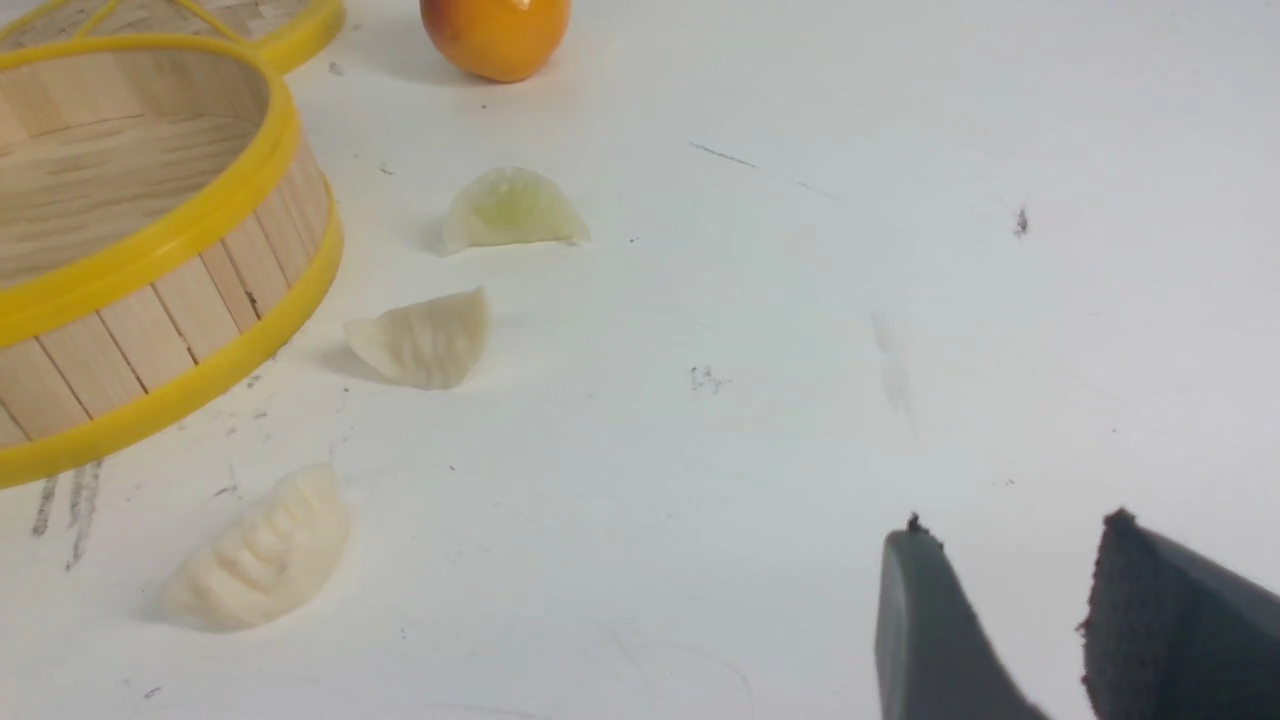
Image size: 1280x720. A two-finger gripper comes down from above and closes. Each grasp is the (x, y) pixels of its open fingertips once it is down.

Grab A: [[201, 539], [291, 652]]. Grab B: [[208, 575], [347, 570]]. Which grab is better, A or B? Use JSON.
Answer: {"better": "A", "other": "finger_hits_object"}

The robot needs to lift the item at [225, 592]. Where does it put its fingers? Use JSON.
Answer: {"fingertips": [[213, 522], [352, 625]]}

